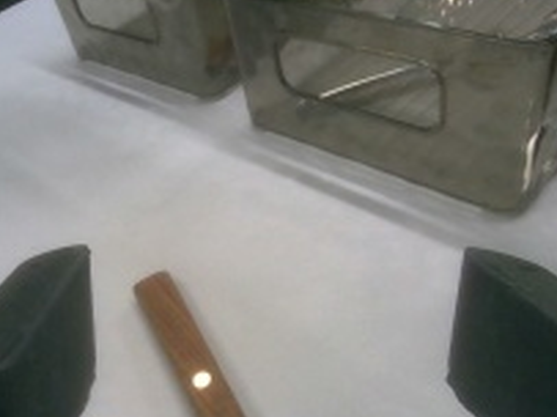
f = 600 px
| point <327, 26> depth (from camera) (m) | 0.250 |
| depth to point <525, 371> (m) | 0.083 |
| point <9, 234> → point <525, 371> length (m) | 0.269 |
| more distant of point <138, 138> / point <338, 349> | point <138, 138> |
